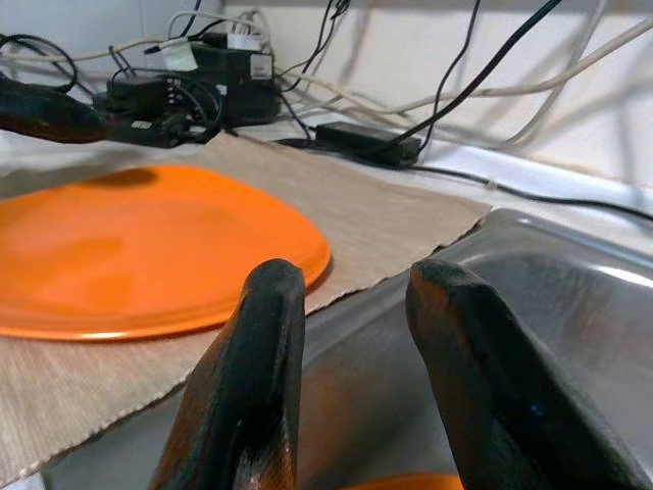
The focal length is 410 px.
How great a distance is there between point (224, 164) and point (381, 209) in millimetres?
196

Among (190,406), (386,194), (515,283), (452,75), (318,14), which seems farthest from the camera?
(318,14)

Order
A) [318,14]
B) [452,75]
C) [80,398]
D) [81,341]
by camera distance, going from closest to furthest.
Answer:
[80,398] < [81,341] < [452,75] < [318,14]

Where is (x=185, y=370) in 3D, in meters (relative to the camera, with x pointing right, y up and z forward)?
(-0.060, -0.055, 0.175)

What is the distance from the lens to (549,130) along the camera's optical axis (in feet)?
1.374

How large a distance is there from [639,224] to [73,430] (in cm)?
44.5

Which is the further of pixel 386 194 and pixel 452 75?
pixel 452 75

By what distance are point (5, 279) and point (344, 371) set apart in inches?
7.58

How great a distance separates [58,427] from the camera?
0.475ft

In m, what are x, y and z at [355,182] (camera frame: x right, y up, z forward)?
(0.031, 0.060, 0.429)

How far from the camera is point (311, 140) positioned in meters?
0.536

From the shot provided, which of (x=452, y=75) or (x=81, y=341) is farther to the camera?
(x=452, y=75)

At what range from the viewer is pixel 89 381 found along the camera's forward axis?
0.165m

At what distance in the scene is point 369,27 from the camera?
0.544 metres

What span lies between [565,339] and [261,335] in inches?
13.57

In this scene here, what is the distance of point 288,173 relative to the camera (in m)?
0.446

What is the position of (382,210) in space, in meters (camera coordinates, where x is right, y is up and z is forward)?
(0.049, 0.026, 0.360)

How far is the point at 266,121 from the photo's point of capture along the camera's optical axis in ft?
2.144

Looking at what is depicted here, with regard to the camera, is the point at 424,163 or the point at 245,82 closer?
the point at 424,163

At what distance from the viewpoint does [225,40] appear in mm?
631

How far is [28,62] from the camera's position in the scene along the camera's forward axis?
2.059 feet

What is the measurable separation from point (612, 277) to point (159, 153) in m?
0.478

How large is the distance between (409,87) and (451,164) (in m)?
0.116
